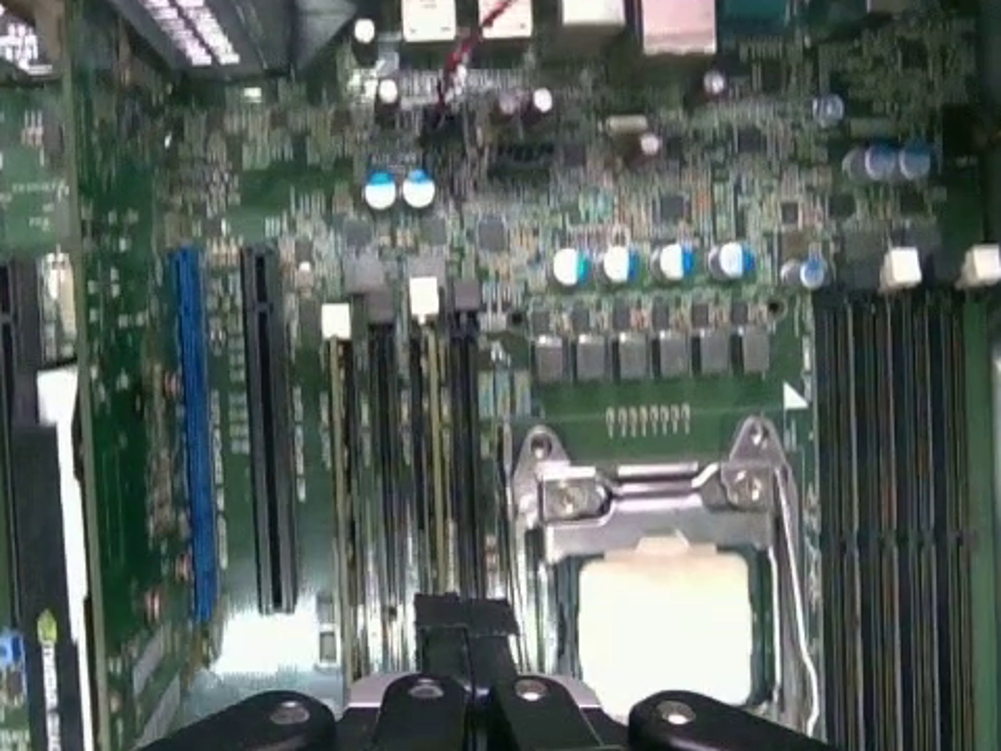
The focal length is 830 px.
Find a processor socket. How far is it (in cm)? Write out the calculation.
Pixel: (663, 605)
Endpoints: (516, 584), (800, 573)
Size in the image = √((800 - 516)² + (584 - 573)²) = 284 px
Real size ≈ 7.2 cm
Depth = focal length · real size / size in the image = 830 · 7.2 / 284 = 21.0 cm
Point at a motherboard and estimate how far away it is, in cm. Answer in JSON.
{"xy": [663, 157], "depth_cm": 20.6}
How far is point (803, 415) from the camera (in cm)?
21.2
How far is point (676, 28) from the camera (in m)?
0.180
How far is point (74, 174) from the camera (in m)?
0.137
